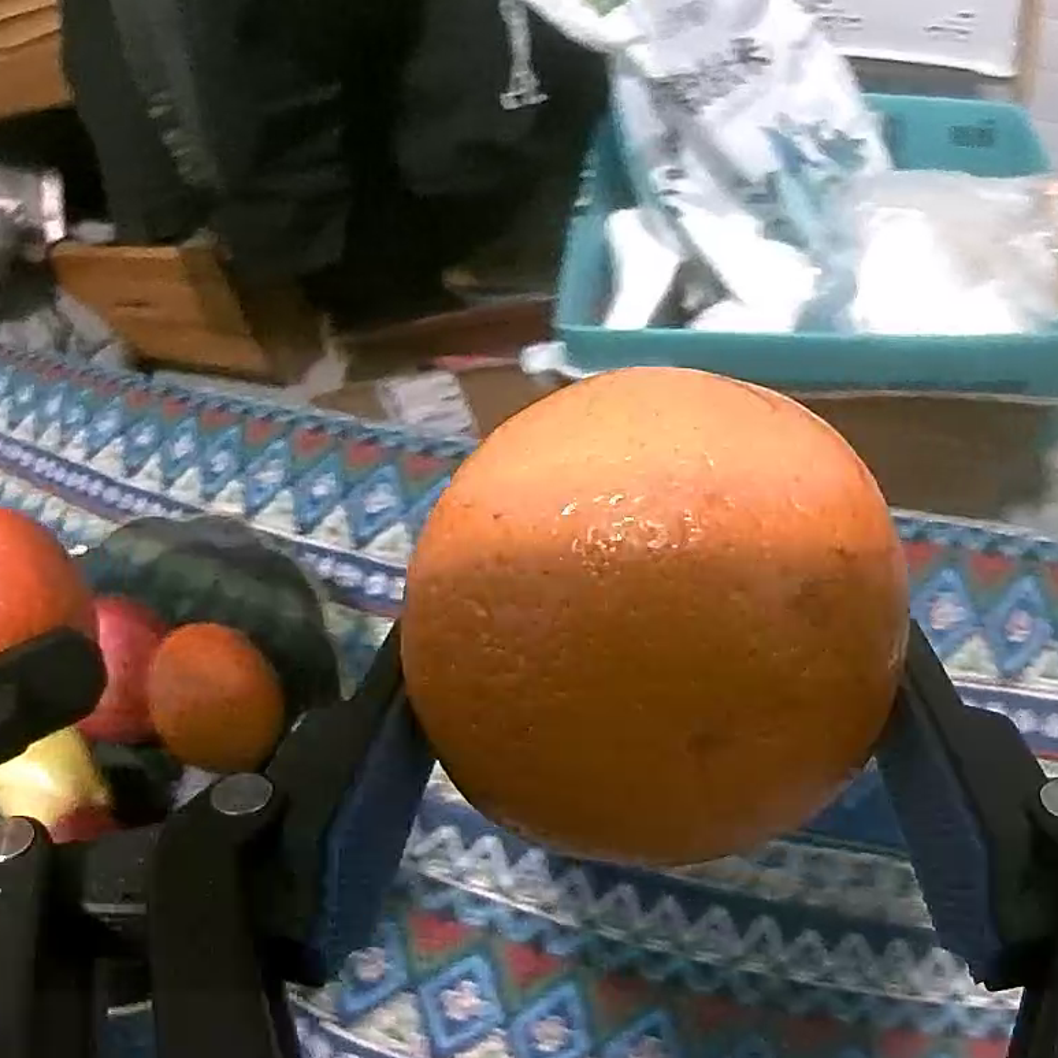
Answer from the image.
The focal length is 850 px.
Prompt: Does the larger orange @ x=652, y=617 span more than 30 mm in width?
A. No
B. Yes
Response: B

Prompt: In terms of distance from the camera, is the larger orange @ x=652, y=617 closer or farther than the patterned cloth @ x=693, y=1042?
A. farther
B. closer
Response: B

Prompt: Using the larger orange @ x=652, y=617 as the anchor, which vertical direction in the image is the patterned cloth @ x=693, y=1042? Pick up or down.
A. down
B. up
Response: A

